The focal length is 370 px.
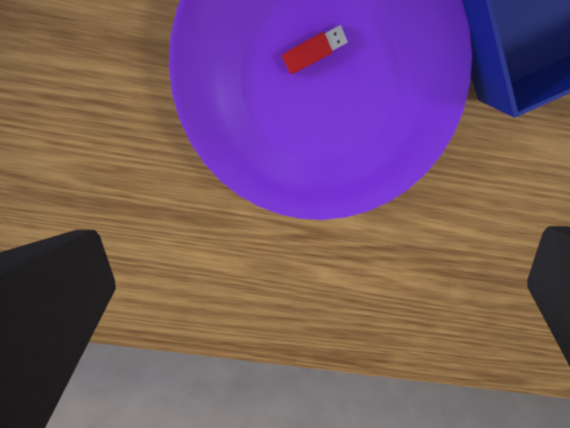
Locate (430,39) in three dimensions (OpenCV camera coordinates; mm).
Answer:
(98, -117, 242)

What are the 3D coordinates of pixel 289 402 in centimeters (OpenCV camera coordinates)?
(0.7, 22.7, 44.8)

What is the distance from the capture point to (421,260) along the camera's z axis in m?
0.340

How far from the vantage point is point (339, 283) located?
0.358 m

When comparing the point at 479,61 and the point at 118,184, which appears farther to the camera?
the point at 118,184

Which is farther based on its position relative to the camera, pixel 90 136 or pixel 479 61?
pixel 90 136

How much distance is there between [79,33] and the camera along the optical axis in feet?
0.889

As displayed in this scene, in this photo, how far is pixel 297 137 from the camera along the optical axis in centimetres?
29.0

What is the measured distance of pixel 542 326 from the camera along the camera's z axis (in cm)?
36.8

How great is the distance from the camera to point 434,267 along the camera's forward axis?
13.47 inches

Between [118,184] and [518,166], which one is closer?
[518,166]

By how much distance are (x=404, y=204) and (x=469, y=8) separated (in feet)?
0.499

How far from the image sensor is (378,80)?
0.872 ft

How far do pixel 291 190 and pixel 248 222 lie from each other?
5.7cm

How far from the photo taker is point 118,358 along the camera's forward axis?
0.477 m

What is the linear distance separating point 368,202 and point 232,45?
0.497ft

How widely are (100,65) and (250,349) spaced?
11.79 inches
